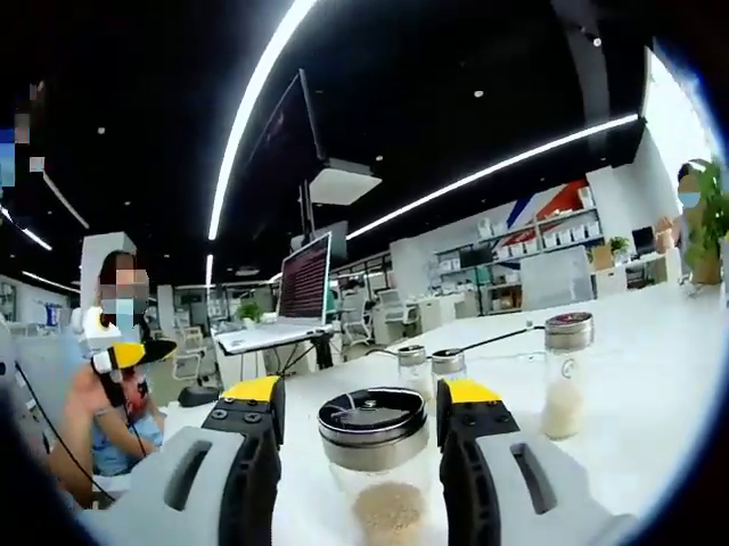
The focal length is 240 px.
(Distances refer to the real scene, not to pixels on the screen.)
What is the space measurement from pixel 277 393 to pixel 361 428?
0.130 ft

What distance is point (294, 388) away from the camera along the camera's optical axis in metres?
0.477

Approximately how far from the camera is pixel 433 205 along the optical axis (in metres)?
5.063

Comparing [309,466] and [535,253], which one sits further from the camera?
[535,253]

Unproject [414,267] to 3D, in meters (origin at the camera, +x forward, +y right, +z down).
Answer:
(5.641, 1.226, -0.115)

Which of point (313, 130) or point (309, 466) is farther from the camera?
point (313, 130)

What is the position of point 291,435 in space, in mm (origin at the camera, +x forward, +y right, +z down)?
(270, -100, 228)

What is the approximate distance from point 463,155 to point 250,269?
5184 mm

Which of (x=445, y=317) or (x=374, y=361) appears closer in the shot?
(x=374, y=361)

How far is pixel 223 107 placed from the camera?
1744 millimetres

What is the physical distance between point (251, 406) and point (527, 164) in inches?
203.42

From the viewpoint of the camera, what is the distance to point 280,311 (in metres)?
0.828

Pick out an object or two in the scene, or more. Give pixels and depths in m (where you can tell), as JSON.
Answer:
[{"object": "white table", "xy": [649, 387]}, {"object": "seated person", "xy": [108, 398]}, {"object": "laptop", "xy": [292, 303], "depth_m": 0.756}, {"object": "taller glass bottle", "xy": [564, 374]}, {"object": "seasoning bottle", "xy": [376, 472]}]

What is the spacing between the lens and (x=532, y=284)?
44.67 inches

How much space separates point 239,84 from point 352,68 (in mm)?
1117

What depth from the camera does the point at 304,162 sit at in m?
0.540

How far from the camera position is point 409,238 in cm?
583.0

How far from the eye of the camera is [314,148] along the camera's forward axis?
1.641ft
